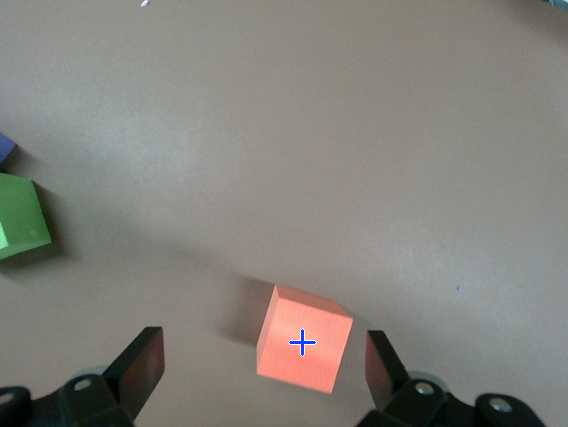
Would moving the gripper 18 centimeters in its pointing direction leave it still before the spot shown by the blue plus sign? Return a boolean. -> false
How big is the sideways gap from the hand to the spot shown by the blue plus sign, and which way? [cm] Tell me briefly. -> I'd say 2.2 centimeters right.
